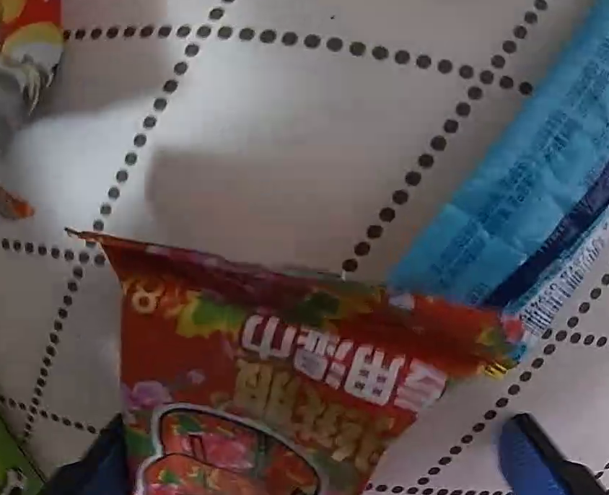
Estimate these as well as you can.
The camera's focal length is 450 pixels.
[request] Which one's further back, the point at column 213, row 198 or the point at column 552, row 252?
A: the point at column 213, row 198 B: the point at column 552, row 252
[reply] A
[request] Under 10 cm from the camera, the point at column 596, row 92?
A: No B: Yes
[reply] B
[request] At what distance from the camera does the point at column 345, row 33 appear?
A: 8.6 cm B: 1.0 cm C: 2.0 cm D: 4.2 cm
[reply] A
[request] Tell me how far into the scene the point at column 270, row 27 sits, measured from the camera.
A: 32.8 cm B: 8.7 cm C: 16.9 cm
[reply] B
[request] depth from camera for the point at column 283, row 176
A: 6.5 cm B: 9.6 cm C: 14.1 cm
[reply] B
